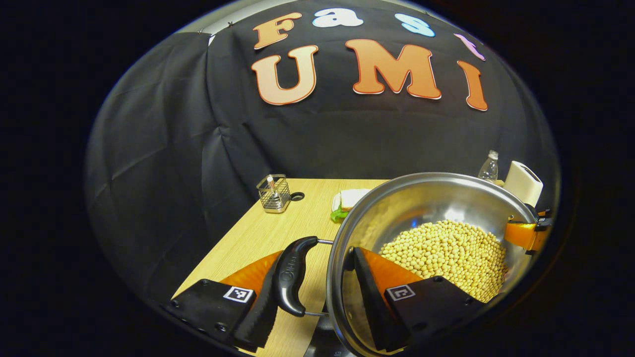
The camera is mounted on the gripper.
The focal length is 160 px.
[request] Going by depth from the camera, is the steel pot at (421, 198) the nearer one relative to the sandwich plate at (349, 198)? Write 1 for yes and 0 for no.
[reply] 1
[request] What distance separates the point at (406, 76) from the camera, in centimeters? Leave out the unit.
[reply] 37.1
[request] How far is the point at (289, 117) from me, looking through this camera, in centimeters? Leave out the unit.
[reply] 58.3
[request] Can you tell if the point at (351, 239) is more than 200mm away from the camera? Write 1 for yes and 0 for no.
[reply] 0
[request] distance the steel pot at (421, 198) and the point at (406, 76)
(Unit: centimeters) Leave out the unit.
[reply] 51.2
